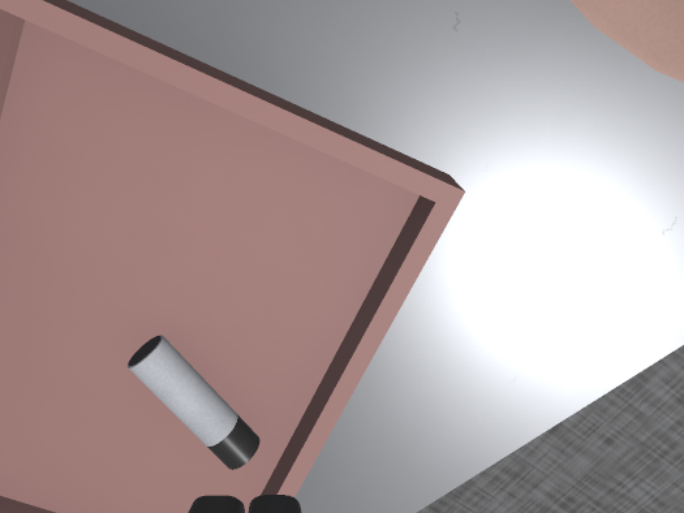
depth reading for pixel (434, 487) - 225 millimeters
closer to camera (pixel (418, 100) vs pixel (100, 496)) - pixel (418, 100)
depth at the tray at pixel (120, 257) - 180 millimeters
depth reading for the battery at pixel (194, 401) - 185 millimeters
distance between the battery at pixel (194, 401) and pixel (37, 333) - 56 millimeters
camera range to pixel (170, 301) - 187 millimeters
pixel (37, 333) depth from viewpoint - 188 millimeters
